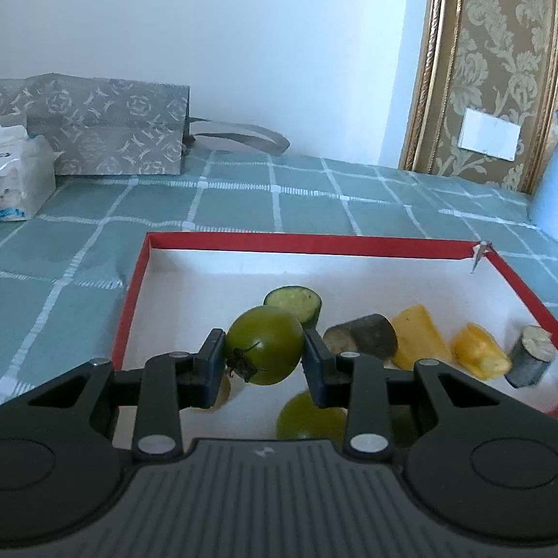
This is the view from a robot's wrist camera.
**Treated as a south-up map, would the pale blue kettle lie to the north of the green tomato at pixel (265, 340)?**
no

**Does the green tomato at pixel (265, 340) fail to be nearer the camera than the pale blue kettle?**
no

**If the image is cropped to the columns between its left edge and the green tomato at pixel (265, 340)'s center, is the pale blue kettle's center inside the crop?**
no

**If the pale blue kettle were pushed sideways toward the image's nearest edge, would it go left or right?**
right

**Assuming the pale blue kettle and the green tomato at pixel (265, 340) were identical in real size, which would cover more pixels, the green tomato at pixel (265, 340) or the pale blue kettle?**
the green tomato

